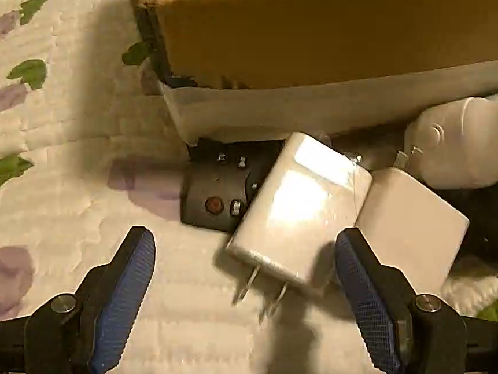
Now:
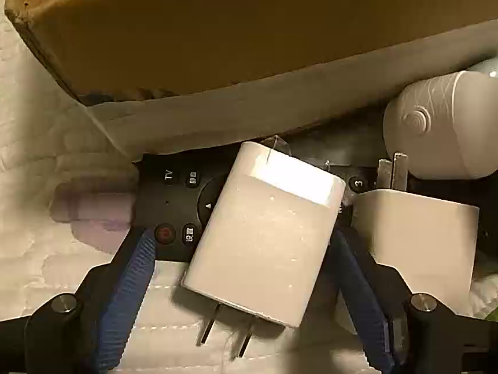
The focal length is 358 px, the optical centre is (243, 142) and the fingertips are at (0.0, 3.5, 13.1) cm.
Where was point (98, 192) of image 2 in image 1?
[152, 168]
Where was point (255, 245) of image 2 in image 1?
[293, 221]
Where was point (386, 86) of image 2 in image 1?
[409, 106]
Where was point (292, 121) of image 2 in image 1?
[331, 127]
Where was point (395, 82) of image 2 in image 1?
[417, 104]
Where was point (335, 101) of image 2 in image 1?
[366, 114]
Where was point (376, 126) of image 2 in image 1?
[397, 140]
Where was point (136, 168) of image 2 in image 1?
[188, 152]
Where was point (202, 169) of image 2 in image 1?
[249, 157]
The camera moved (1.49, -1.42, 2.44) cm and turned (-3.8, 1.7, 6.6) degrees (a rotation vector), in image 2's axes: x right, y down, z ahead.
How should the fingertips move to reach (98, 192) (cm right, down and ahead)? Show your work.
In image 1: (152, 168)
Lens distortion: too large to triangulate
Estimated depth ≈ 13.9 cm
Right of the camera ≈ -6.0 cm
Down from the camera ≈ 2.1 cm
From the fingertips = (right, down, depth) − fingertips = (-6.0, 2.1, 13.9) − (0.0, 3.5, 13.1) = (-6.0, -1.4, 0.8) cm
Between the fingers? no
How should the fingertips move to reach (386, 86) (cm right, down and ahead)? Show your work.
In image 1: (409, 106)
Lens distortion: too large to triangulate
Estimated depth ≈ 13.7 cm
Right of the camera ≈ 5.9 cm
Down from the camera ≈ -2.3 cm
From the fingertips = (right, down, depth) − fingertips = (5.9, -2.3, 13.7) − (0.0, 3.5, 13.1) = (5.9, -5.8, 0.6) cm
Between the fingers? no
